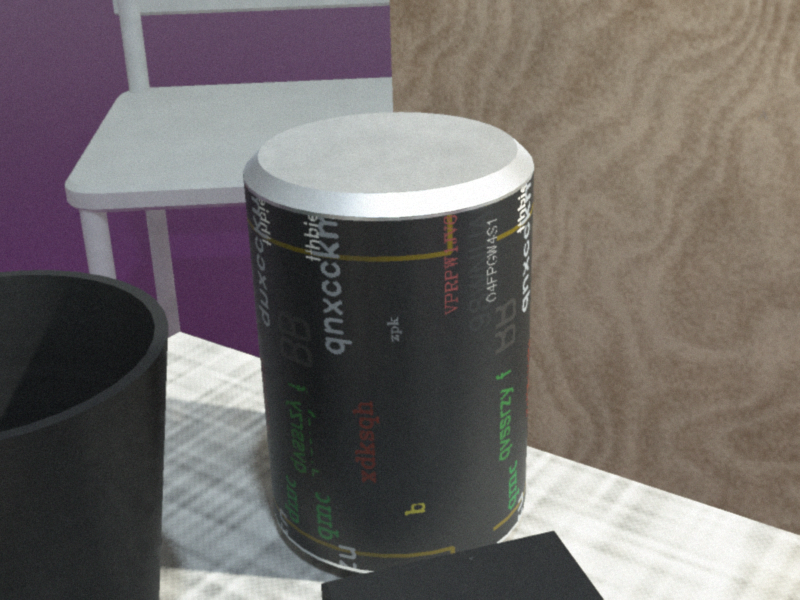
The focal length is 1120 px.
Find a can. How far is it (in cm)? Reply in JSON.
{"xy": [393, 333], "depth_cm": 26.6}
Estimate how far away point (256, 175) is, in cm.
27.4
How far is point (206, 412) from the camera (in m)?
0.382
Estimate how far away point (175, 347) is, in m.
0.426
